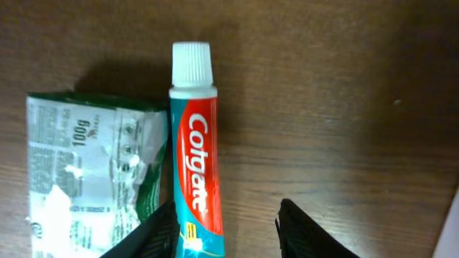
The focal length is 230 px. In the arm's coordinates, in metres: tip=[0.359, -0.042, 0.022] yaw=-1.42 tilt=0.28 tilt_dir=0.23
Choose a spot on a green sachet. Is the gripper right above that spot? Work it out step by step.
Green sachet: at (94, 172)
Going straight down, the gripper lands at: (229, 181)
Gap right in the image ≈ -0.055 m
Gap up in the image ≈ 0.014 m
Image right, in the arm's axes = (cos(yaw), sin(yaw)) = (cos(-1.42), sin(-1.42)) = (0.150, -0.989)
Image up, in the arm's axes = (-sin(yaw), cos(yaw)) = (0.989, 0.150)
Move = gap right · image right + gap up · image up = -0.055 · (0.150, -0.989) + 0.014 · (0.989, 0.150) = (0.006, 0.056) m
Goal = tip + move = (0.359, -0.042) + (0.006, 0.056) = (0.365, 0.014) m
Distance to move = √(0.006² + 0.056²) = 0.056 m
Lined up (within 0.02 m)? 0.056 ≥ 0.02, so no
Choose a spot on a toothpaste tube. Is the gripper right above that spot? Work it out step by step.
Toothpaste tube: at (195, 144)
Going straight down, the gripper lands at: (229, 181)
Gap right in the image ≈ -0.014 m
Gap up in the image ≈ 0.025 m
Image right, in the arm's axes = (cos(yaw), sin(yaw)) = (cos(-1.42), sin(-1.42)) = (0.150, -0.989)
Image up, in the arm's axes = (-sin(yaw), cos(yaw)) = (0.989, 0.150)
Move = gap right · image right + gap up · image up = -0.014 · (0.150, -0.989) + 0.025 · (0.989, 0.150) = (0.023, 0.018) m
Goal = tip + move = (0.359, -0.042) + (0.023, 0.018) = (0.382, -0.024) m
Distance to move = √(0.023² + 0.018²) = 0.029 m
Lined up (within 0.02 m)? 0.029 ≥ 0.02, so no
